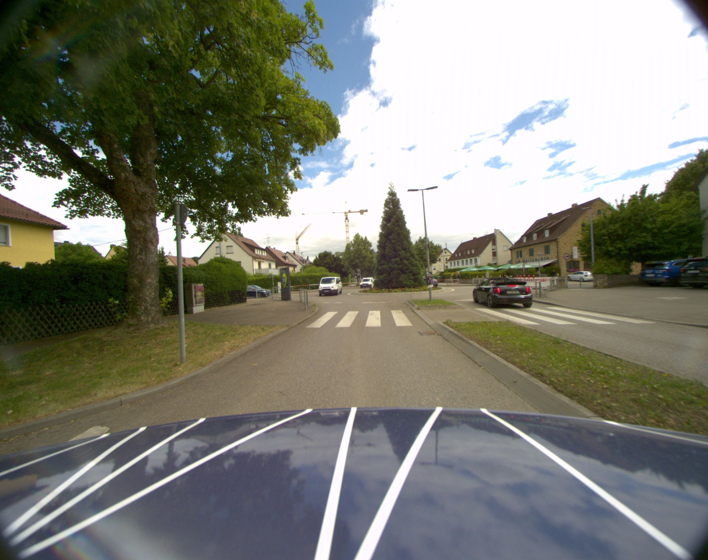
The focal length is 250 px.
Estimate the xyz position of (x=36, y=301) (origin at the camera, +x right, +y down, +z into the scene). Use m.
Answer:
(-8.70, 0.59, 6.90)

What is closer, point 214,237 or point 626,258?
point 214,237

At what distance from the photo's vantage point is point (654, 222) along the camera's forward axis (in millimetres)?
16925

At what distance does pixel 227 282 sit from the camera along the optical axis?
15.6 metres

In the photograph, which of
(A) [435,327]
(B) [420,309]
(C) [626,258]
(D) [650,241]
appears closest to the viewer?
(A) [435,327]

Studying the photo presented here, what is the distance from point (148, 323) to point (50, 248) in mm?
22307

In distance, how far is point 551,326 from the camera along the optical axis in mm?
7760

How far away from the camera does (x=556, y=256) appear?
39.7 m

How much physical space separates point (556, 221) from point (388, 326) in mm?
51091

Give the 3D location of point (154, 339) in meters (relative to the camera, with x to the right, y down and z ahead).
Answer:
(-4.90, 1.45, 6.18)

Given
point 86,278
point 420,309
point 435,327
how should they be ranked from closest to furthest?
point 435,327, point 86,278, point 420,309

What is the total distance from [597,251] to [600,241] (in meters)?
0.74

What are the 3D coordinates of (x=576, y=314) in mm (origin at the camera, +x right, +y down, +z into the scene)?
(8580, 1326, 9730)

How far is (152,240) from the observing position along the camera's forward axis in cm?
688

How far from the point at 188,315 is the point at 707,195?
32.2m

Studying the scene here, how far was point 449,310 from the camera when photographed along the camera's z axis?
38.1ft

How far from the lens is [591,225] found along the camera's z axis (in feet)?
65.3

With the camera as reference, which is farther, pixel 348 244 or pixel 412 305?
pixel 348 244

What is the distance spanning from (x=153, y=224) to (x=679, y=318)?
15946mm

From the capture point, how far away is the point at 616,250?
18010 millimetres

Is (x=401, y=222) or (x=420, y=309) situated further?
(x=401, y=222)

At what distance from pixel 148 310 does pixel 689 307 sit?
18073 millimetres

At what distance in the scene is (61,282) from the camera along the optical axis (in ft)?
24.7
